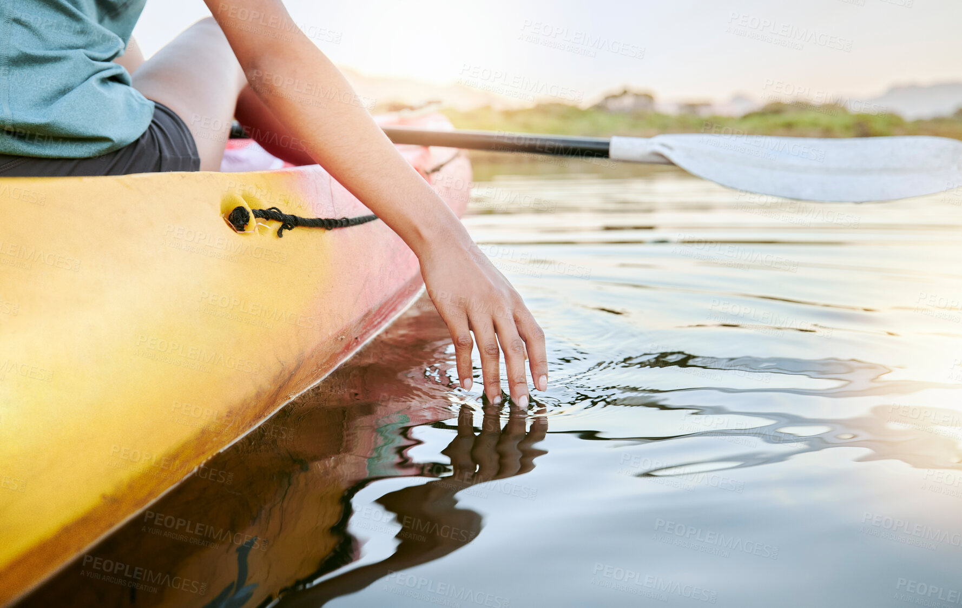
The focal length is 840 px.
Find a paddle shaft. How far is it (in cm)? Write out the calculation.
Location: (503, 140)
Endpoints: (384, 131), (609, 148)
Apparent span = sqrt((609 - 384)^2 + (148 - 131)^2) = 226 px
Real span ≈ 35.2 cm
Distance from the camera = focal length * real span / apparent span = 840 * 35.2 / 226 = 130.8 cm
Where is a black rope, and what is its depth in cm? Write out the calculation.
Location: (294, 221)
Endpoints: (227, 217), (373, 219)
Apparent span = sqrt((373 - 227)^2 + (219 - 217)^2) = 146 px
Real span ≈ 14.6 cm
Distance from the camera = focal length * real span / apparent span = 840 * 14.6 / 146 = 84.0 cm
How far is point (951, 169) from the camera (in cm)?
124.4
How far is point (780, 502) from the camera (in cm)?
66.2
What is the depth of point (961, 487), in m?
0.678
